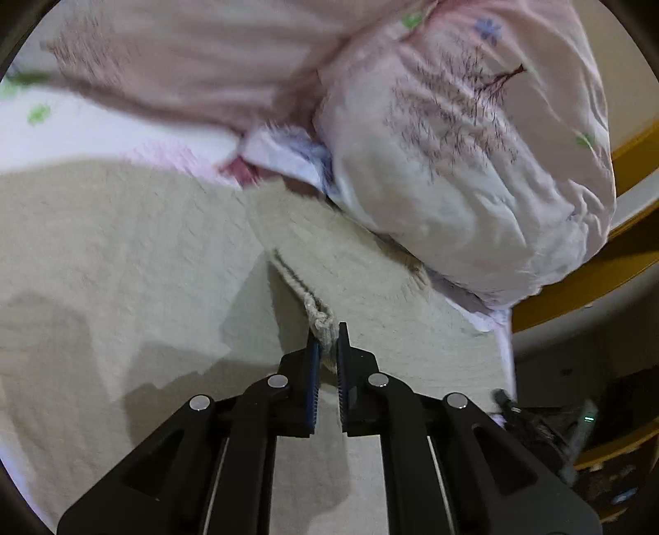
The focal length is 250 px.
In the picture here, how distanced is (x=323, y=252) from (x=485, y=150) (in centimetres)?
15.6

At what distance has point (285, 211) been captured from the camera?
0.187m

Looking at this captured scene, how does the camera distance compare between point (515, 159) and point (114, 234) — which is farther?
point (515, 159)

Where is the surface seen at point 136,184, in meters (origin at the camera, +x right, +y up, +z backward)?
(-0.115, 0.050, -0.113)

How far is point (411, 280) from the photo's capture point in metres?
0.266

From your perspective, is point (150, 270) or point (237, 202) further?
point (237, 202)

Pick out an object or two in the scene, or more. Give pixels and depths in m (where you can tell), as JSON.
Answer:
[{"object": "pink floral pillow", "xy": [474, 165], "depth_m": 0.163}, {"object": "beige cable-knit sweater", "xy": [124, 255]}]

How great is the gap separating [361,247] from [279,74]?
0.168 m

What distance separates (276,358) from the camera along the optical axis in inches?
5.50

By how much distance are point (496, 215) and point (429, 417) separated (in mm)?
199

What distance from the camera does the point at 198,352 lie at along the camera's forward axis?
11.2 cm

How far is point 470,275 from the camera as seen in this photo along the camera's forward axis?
280 mm

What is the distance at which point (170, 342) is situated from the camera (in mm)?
104

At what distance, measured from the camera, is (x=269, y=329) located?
14.4 cm

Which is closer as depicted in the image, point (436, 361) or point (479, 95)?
point (479, 95)

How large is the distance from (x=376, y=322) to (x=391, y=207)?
0.320ft

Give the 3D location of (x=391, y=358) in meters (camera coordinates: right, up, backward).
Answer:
(0.053, -0.077, -0.200)

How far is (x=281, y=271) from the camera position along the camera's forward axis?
164mm
